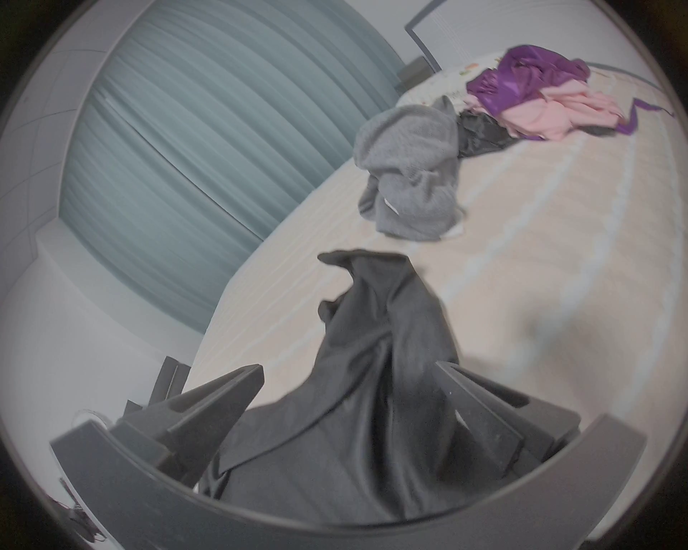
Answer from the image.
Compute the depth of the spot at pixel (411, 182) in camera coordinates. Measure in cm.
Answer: Roughly 16.9cm from the viewpoint.
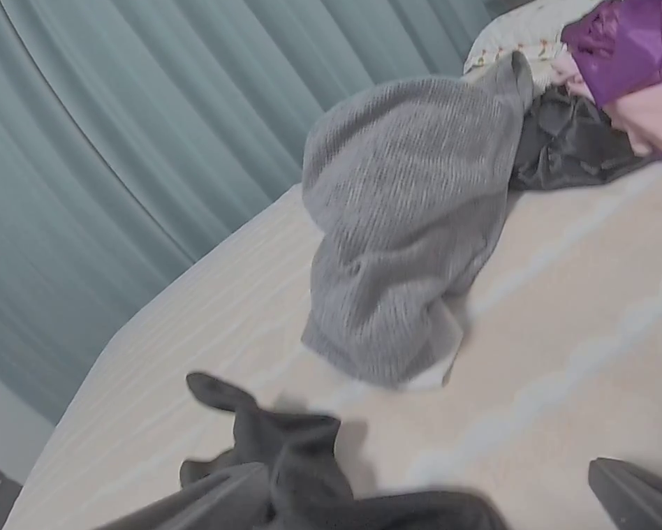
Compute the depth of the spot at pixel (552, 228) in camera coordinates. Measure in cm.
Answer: Roughly 20.0cm from the viewpoint.
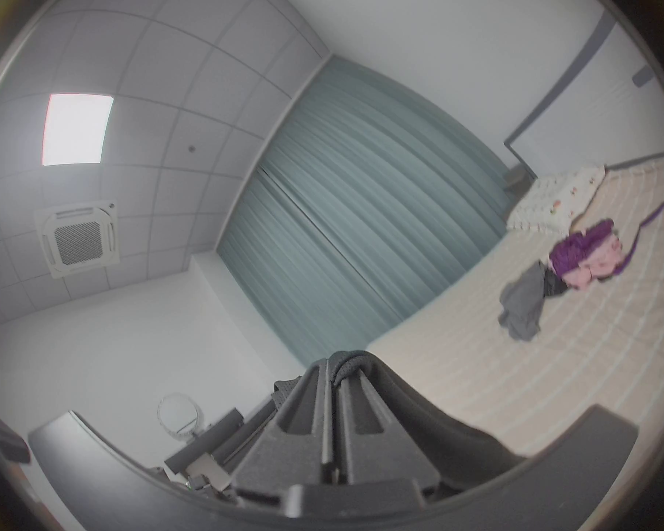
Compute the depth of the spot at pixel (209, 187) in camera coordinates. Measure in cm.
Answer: Roughly 199.1cm from the viewpoint.
